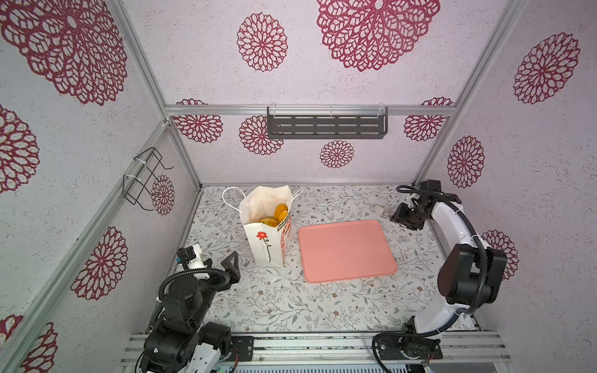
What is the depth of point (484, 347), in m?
0.773
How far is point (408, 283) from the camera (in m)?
0.908
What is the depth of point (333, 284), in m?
0.898
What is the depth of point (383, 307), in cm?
84.5
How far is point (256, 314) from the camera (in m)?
0.831
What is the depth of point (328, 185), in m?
1.258
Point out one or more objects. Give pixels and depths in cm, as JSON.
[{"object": "yellow croissant fake bread", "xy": [280, 208], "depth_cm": 95.3}, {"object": "white floral paper bag", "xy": [268, 244], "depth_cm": 83.6}, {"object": "aluminium base rail", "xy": [354, 348], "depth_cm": 77.2}, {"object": "pink plastic tray", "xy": [338, 246], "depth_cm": 99.6}]
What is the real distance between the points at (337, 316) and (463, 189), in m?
0.721
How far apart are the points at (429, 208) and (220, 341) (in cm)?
70.4
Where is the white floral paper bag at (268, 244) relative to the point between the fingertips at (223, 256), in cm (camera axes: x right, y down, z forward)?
11.1, -1.0, 16.1
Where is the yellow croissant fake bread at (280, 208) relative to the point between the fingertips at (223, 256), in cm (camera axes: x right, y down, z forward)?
14.8, -14.1, 27.7
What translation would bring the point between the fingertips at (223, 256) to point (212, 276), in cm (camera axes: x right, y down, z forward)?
0.6, 2.7, -10.2
